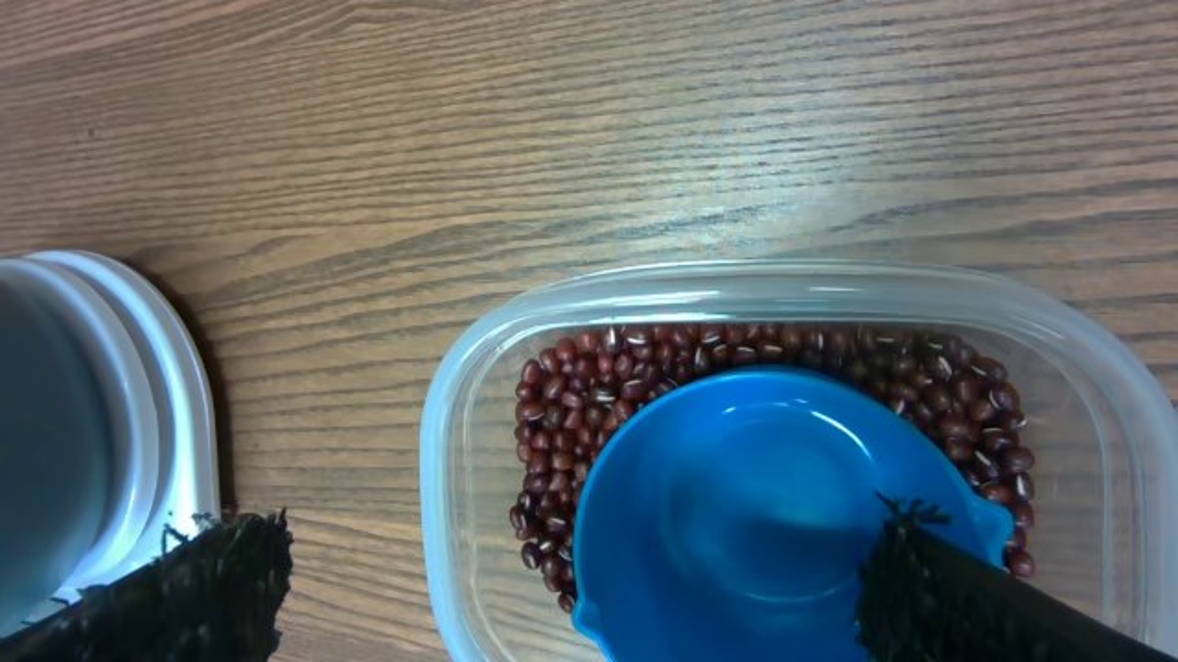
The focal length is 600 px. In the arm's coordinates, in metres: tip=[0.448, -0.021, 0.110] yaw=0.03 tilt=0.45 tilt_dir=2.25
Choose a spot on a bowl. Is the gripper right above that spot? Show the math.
Bowl: at (1101, 425)
Going straight down, the gripper lands at: (641, 461)
Offset right in the picture ≈ 0.089 m
Offset up in the picture ≈ 0.015 m
Picture right, in the arm's axes = (cos(yaw), sin(yaw)) = (cos(0.03), sin(0.03)) = (1.000, 0.030)
Picture up, in the arm's axes = (-sin(yaw), cos(yaw)) = (-0.030, 1.000)
Move = offset right × picture right + offset up × picture up = 0.089 × (1.000, 0.030) + 0.015 × (-0.030, 1.000) = (0.089, 0.018) m
New position = tip + move = (0.448, -0.021) + (0.089, 0.018) = (0.537, -0.003) m
Distance to move = √(0.089² + 0.018²) = 0.091 m
Lined up (within 0.02 m)? 0.091 ≥ 0.02, so no
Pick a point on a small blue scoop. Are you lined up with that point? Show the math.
Small blue scoop: at (729, 513)
Going straight down, the gripper lands at: (641, 461)
Offset right in the picture ≈ 0.021 m
Offset up in the picture ≈ -0.017 m
Picture right, in the arm's axes = (cos(yaw), sin(yaw)) = (cos(0.03), sin(0.03)) = (1.000, 0.030)
Picture up, in the arm's axes = (-sin(yaw), cos(yaw)) = (-0.030, 1.000)
Move = offset right × picture right + offset up × picture up = 0.021 × (1.000, 0.030) + (-0.017) × (-0.030, 1.000) = (0.022, -0.016) m
New position = tip + move = (0.448, -0.021) + (0.022, -0.016) = (0.470, -0.037) m
Distance to move = √(0.022² + (-0.016)²) = 0.027 m
Lined up (within 0.02 m)? 0.027 ≥ 0.02, so no
